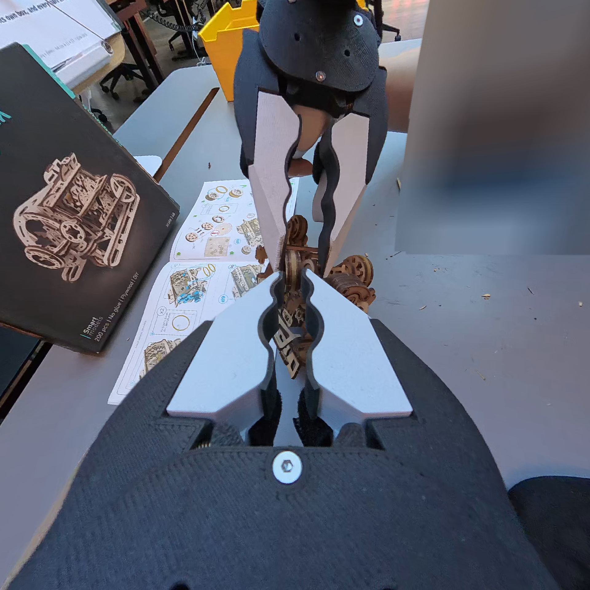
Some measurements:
measured distance the brown wooden model at pixel (351, 281) to the grey table at pixel (478, 335) (millimetres)	133
Euclidean distance the dark model box at pixel (64, 207) to the surface at (216, 264) (millimetres)	132
dist the open instruction booklet at pixel (204, 255) to the surface at (37, 250) (millimetres)	133
depth at the grey table at pixel (478, 335) (millimetres)	204
